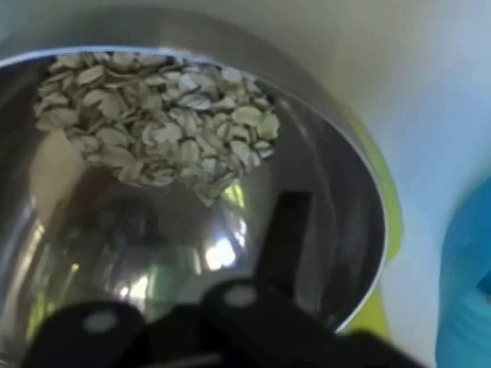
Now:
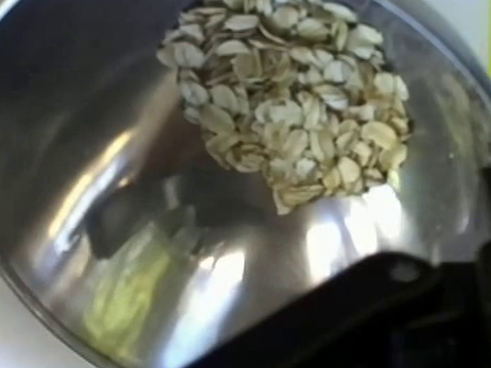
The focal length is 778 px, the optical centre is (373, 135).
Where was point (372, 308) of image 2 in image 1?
on the gripper
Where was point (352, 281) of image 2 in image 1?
on the gripper
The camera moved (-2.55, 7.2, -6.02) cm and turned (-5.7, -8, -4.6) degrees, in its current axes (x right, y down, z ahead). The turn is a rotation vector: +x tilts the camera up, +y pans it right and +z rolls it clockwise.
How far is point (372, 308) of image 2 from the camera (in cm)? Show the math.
Match in image 1: it moves with the camera, so can't triangulate
Depth ≈ 11.0 cm
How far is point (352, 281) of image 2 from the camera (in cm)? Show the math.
Match in image 1: it moves with the camera, so can't triangulate
Depth ≈ 11.7 cm
